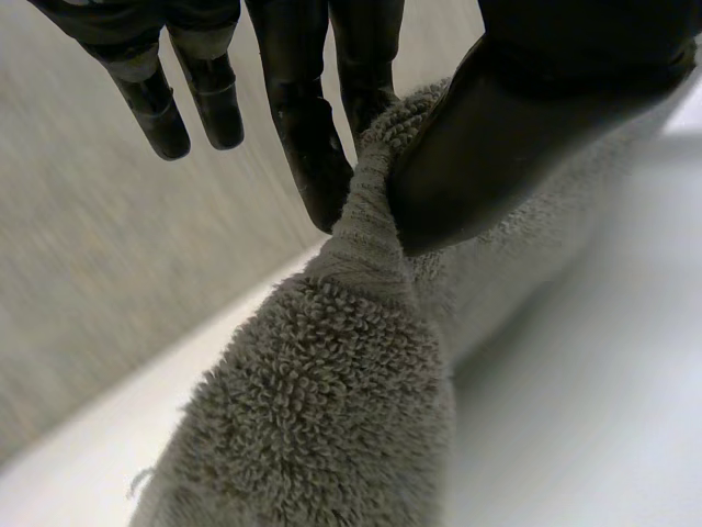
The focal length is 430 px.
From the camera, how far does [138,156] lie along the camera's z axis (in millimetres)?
612

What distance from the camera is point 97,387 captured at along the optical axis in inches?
24.06

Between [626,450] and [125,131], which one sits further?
[125,131]

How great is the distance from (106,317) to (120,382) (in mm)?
99

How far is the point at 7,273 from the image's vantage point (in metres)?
0.547

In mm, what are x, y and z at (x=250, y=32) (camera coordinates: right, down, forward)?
(-161, -372, 678)

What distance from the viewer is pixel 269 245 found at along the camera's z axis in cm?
72.8

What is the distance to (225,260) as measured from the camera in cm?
69.1

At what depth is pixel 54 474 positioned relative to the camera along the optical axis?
48.2 cm

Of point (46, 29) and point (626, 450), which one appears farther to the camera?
point (46, 29)

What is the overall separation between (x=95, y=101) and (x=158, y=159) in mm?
105

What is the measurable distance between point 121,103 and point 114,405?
1.360ft

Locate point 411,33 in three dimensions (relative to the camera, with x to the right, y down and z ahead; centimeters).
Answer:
(11.8, -46.0, 84.2)

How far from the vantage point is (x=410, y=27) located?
2.753 ft

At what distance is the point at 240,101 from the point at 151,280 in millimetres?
310

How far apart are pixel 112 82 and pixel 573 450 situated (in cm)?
67.4

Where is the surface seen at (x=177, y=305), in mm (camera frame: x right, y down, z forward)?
(-268, 59, 659)

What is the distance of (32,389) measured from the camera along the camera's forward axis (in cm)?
57.2

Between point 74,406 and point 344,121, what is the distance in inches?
24.53

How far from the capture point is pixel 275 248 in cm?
73.5

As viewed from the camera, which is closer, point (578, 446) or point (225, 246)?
point (578, 446)
